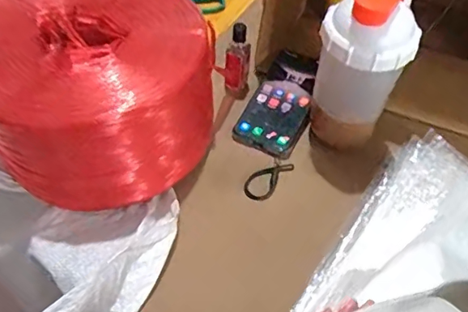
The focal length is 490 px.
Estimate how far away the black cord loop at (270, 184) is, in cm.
58.2
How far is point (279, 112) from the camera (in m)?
0.633
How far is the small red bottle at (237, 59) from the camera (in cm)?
63.2
